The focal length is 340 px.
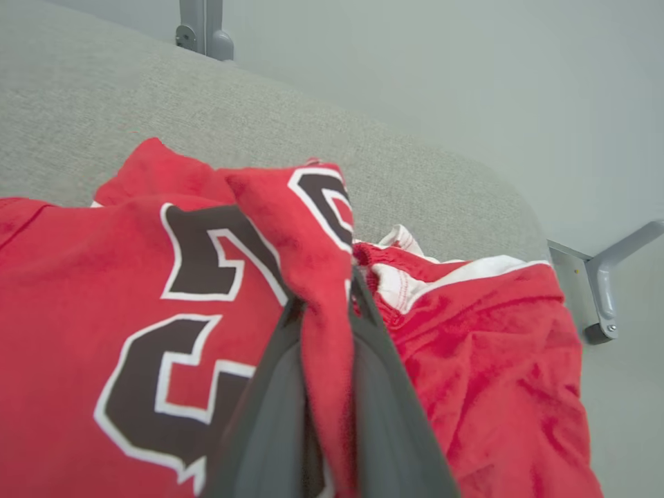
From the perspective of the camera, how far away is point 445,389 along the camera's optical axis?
6.15 inches

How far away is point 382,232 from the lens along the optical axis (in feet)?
0.848

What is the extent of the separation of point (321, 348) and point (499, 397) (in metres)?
0.134

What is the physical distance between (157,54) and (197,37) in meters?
0.358

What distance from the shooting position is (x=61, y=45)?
0.268m

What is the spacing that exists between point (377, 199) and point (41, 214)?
0.711 feet

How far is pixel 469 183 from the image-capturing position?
34.8cm

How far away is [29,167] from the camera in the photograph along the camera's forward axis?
19.4 centimetres

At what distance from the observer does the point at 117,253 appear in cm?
12.2

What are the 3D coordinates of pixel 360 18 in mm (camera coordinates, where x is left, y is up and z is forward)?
(-44, 363, 531)

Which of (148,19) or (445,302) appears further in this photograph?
(148,19)

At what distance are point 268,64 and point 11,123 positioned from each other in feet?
1.617

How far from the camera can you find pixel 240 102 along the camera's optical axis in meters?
0.297

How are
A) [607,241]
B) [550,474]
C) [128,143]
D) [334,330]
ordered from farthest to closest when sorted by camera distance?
[607,241] → [128,143] → [550,474] → [334,330]

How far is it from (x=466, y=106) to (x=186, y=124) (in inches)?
20.46

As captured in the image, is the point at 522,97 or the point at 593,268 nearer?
the point at 522,97

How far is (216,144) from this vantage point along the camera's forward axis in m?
0.254

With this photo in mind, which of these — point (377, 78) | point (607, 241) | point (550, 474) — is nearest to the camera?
point (550, 474)

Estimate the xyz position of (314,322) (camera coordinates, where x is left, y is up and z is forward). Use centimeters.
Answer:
(0.4, -1.6, 7.4)

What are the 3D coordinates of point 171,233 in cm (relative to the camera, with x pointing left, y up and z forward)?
(5.6, 0.5, 11.6)

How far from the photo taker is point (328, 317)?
0.073 metres

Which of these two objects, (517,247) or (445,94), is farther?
(445,94)

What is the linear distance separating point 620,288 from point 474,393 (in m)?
0.926
